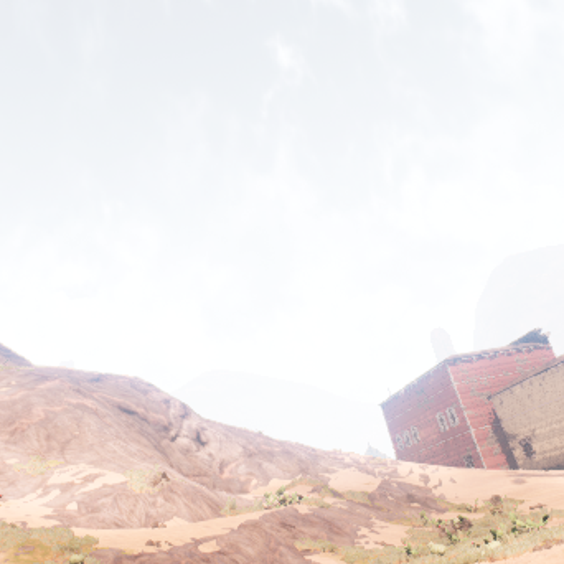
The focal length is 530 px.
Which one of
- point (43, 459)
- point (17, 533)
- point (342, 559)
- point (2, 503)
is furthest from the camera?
point (43, 459)

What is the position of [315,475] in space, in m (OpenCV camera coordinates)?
(1.76, 9.63, 28.19)

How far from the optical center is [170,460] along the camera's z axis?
24070 millimetres

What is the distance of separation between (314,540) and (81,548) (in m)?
5.87

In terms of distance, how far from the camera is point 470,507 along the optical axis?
23.3m

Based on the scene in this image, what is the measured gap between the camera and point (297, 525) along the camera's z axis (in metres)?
14.4

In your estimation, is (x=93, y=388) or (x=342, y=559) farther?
(x=93, y=388)

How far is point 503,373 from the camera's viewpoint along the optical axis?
165 feet

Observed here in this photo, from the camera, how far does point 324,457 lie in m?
33.6

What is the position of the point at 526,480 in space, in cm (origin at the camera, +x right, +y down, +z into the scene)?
(1298, 1029, 2923)

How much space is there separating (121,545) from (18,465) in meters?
6.57

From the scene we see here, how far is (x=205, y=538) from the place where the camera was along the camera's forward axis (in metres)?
11.9

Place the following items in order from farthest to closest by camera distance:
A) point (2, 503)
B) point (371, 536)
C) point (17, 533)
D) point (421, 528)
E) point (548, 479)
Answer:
1. point (548, 479)
2. point (421, 528)
3. point (371, 536)
4. point (2, 503)
5. point (17, 533)

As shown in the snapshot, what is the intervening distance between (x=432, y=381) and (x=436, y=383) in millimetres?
557

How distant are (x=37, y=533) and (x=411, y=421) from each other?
5035 centimetres

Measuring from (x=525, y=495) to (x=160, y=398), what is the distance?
18.2m

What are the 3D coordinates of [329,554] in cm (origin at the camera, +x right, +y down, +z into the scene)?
(112, 625, 1316)

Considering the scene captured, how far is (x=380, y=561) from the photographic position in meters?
11.5

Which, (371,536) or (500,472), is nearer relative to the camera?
(371,536)

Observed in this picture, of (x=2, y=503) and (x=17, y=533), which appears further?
(x=2, y=503)

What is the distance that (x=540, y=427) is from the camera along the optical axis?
4210 centimetres

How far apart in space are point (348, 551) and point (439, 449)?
4278cm

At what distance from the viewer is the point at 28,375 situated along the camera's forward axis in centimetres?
2299
